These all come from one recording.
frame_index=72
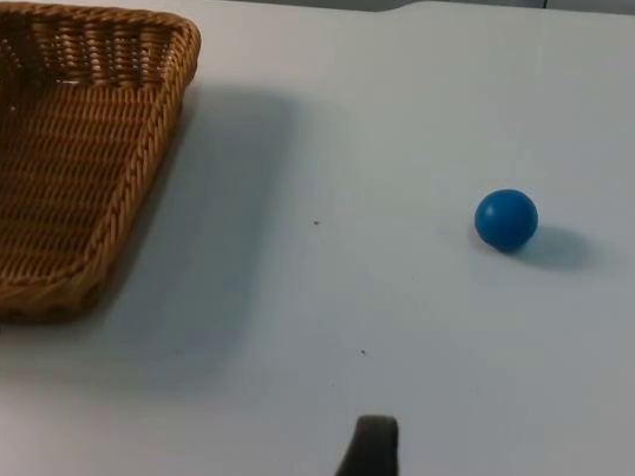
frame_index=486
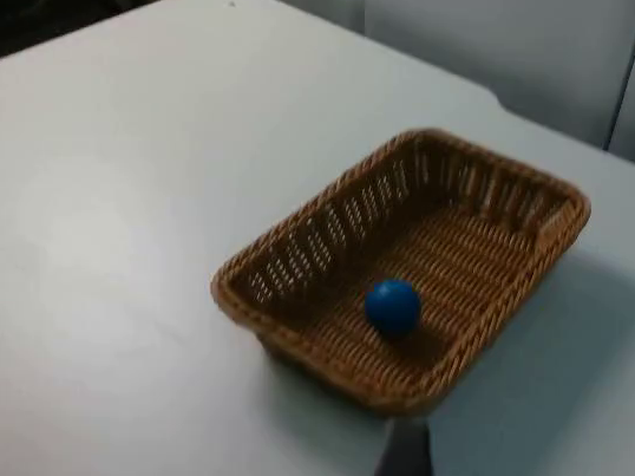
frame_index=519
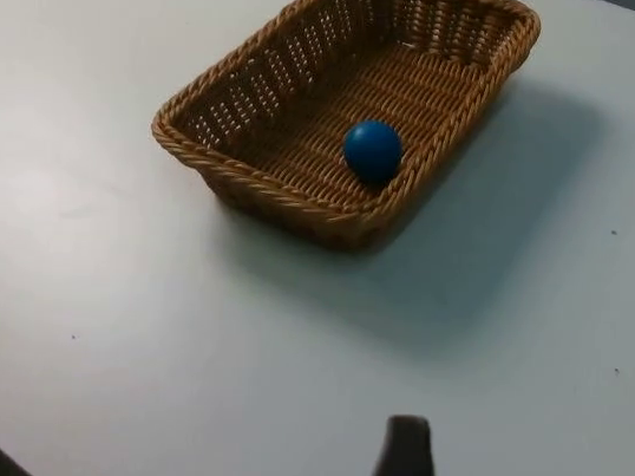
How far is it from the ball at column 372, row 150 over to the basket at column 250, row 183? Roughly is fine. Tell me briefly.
It's about 102 millimeters.
